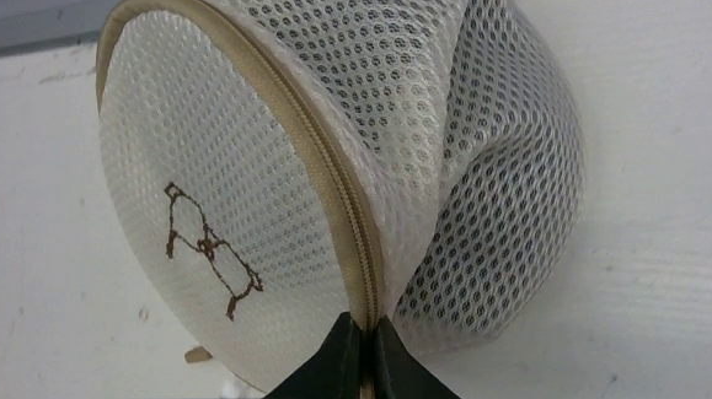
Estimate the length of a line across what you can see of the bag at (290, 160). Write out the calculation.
Physical size ≈ 18.1 cm
Opposite edges: (114, 200), (571, 97)
Size in the image = √((571 − 114)² + (200 − 97)²) = 468 px
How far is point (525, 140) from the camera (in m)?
0.15
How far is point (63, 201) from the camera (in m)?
0.29
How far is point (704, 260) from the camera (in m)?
0.17
